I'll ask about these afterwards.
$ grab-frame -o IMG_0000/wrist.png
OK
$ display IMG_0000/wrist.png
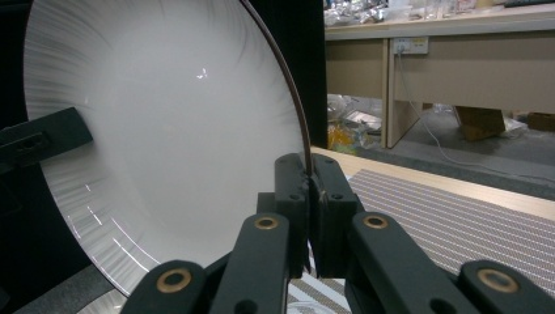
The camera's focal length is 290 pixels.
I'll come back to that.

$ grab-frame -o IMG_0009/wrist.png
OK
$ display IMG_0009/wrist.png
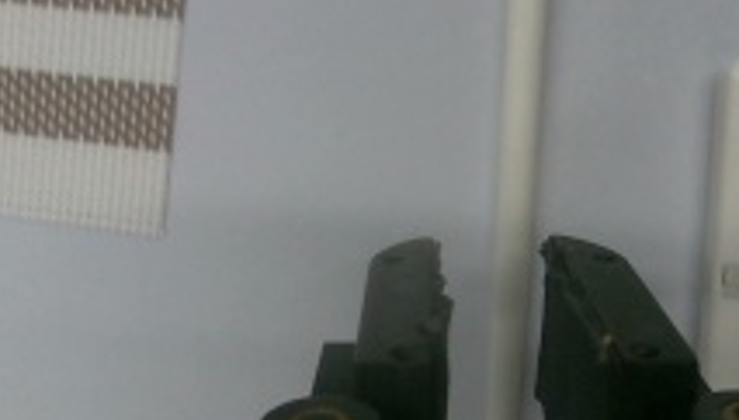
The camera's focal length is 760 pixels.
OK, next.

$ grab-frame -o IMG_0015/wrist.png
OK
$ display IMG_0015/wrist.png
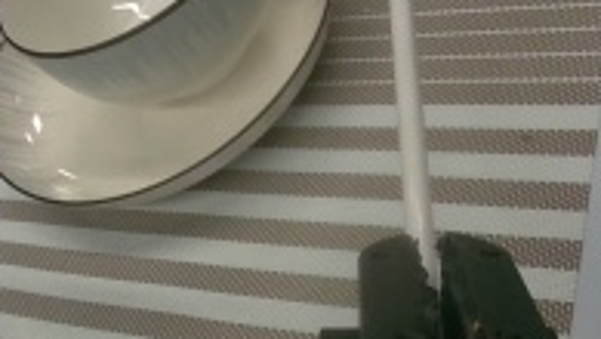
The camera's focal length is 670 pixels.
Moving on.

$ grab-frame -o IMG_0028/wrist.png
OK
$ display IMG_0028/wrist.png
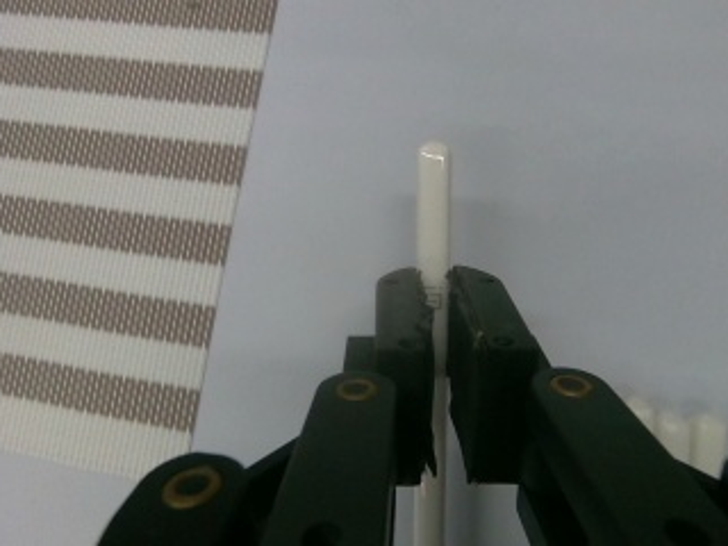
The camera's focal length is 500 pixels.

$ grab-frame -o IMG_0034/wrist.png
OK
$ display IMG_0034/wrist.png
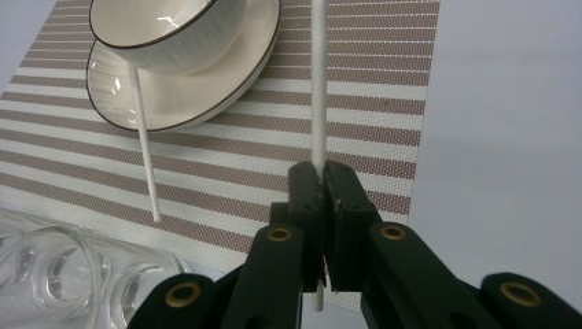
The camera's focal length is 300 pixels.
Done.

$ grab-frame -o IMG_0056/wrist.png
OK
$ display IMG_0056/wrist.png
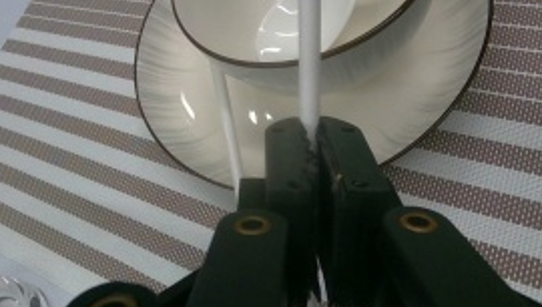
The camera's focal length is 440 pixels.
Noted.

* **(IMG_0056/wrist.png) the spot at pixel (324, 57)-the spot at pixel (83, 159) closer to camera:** The spot at pixel (324, 57).
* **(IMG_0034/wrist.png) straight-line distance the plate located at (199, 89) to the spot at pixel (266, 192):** 4.3 inches.
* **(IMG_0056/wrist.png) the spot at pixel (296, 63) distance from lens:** 6.1 inches.
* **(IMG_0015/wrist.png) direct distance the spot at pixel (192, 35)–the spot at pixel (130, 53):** 0.9 inches.
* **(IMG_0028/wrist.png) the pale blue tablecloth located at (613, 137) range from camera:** 4.9 inches.
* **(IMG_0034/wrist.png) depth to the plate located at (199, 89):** 9.8 inches.
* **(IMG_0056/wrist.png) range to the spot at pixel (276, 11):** 8.7 inches.
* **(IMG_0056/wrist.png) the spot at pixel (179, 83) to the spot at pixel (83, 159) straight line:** 3.3 inches.
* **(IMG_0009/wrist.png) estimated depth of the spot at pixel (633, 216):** 4.7 inches.
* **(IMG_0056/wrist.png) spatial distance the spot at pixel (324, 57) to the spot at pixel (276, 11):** 3.2 inches.
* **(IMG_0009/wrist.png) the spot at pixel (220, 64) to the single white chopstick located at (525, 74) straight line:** 2.0 inches.
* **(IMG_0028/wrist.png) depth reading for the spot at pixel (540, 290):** 4.8 inches.
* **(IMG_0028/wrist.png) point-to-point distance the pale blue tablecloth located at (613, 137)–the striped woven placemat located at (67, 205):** 6.0 inches.
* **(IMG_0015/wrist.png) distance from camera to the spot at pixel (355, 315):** 9.3 inches.
